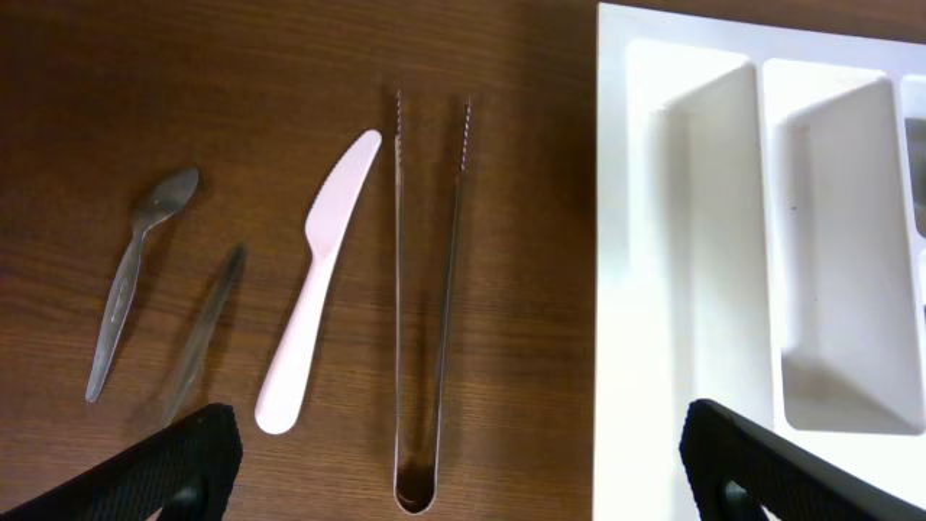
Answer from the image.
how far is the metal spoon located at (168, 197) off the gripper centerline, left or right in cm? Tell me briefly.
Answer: 16.1 centimeters to the left, more or less.
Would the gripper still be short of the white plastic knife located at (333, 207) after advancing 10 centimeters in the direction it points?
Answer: Yes
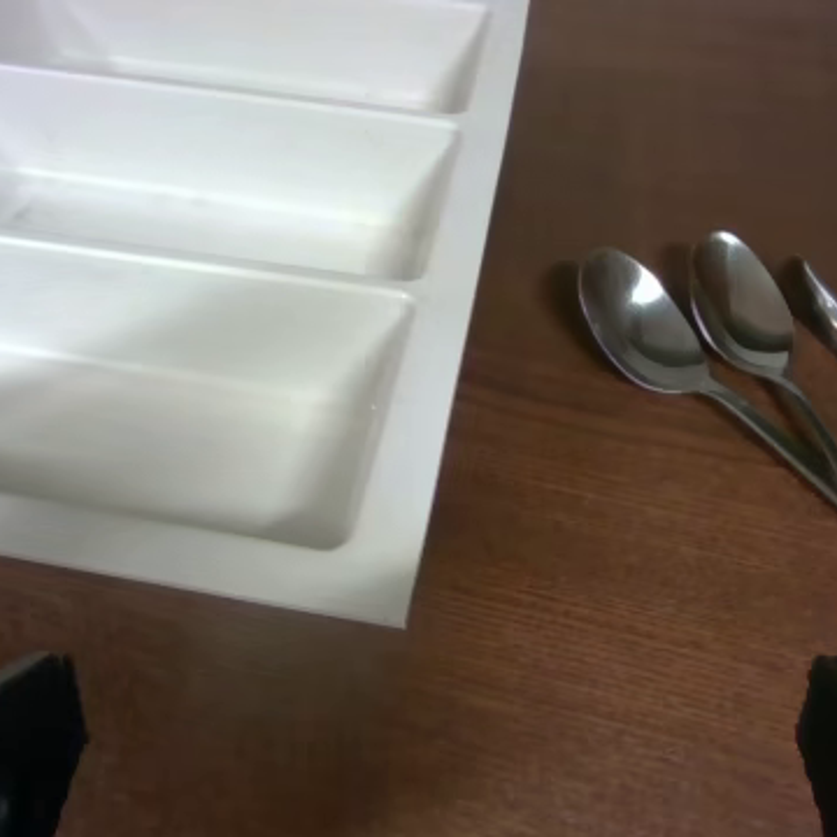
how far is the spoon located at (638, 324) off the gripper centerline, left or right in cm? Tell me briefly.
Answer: 7.7 centimeters to the right, more or less.
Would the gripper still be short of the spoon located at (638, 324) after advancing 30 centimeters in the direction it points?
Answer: No
